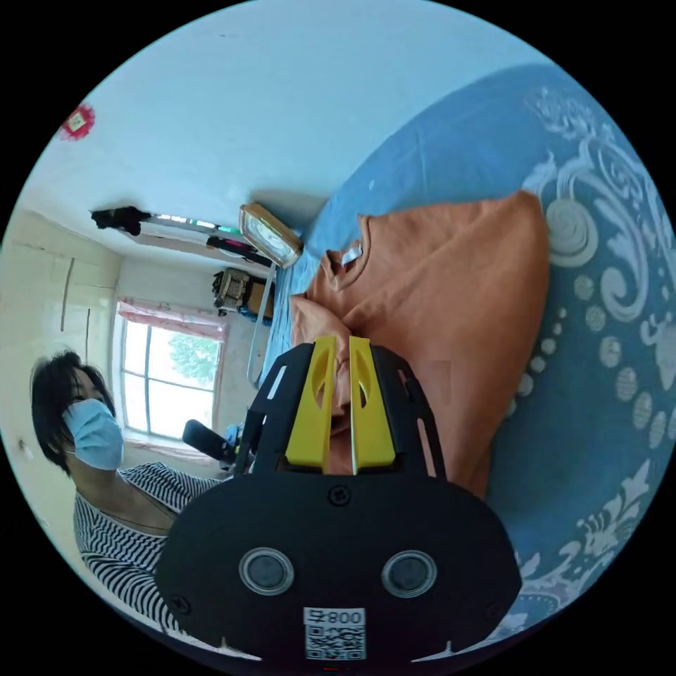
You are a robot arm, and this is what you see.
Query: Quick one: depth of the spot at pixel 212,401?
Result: It's about 3718 millimeters away.
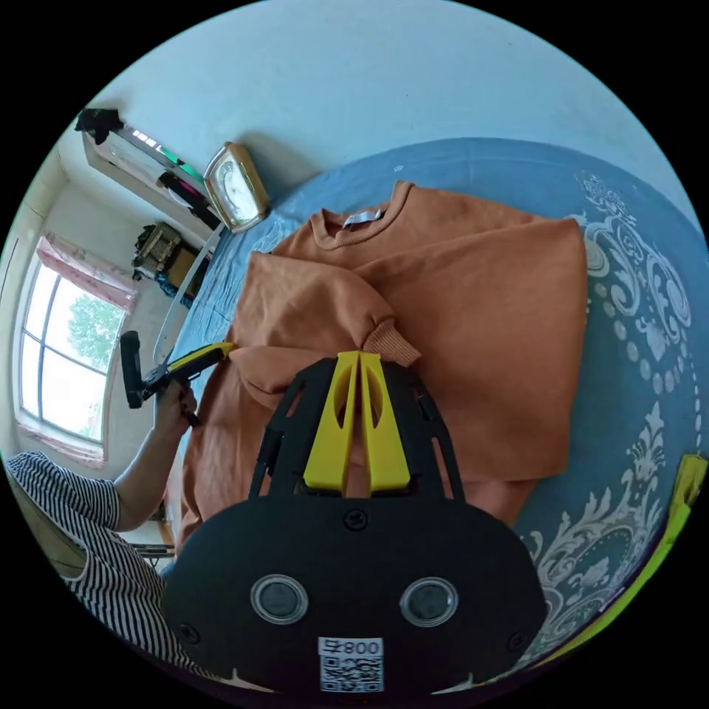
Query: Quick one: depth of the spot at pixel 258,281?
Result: It's about 490 millimeters away.
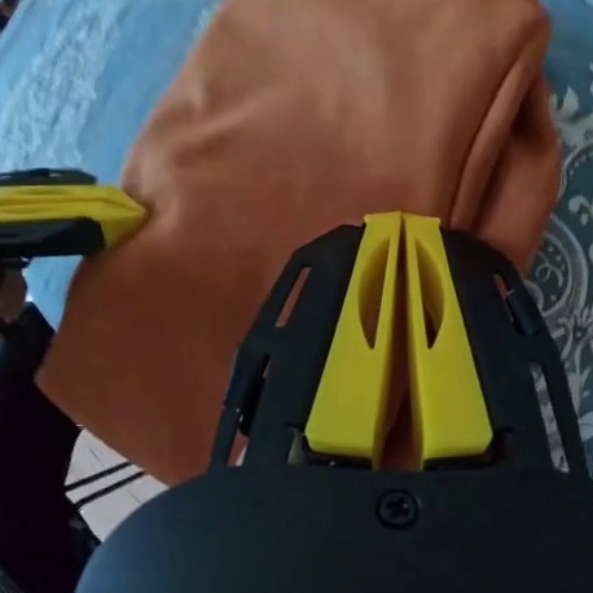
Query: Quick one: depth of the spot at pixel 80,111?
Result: It's about 546 millimeters away.
